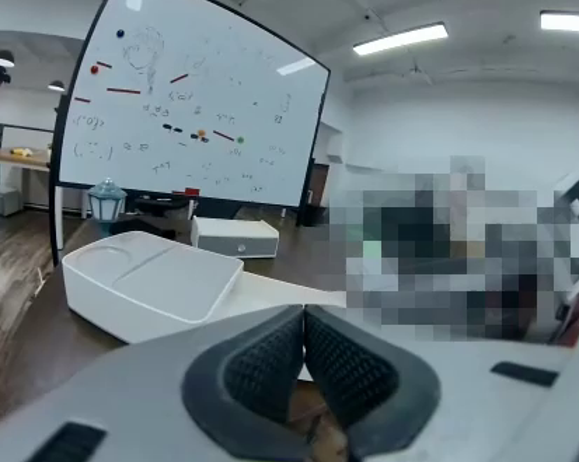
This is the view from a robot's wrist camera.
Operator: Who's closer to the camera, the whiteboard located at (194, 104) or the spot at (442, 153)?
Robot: whiteboard located at (194, 104)
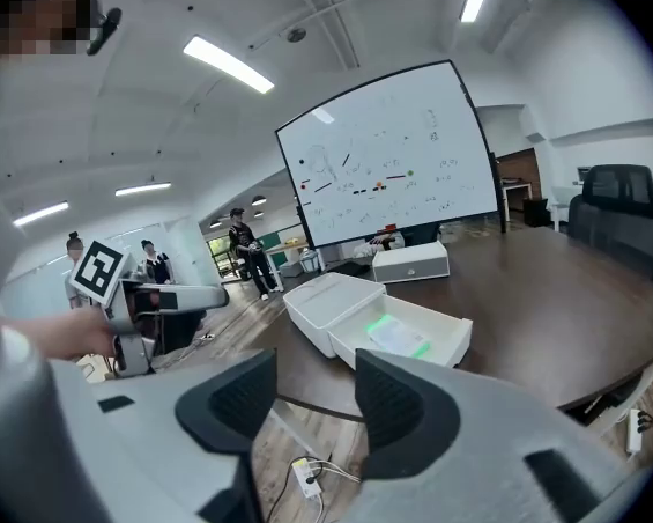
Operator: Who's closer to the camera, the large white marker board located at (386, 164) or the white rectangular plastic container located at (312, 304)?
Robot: white rectangular plastic container
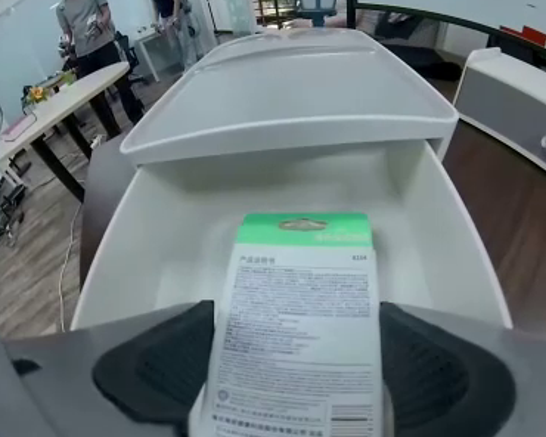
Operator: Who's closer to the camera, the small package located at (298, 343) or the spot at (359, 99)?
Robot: small package located at (298, 343)
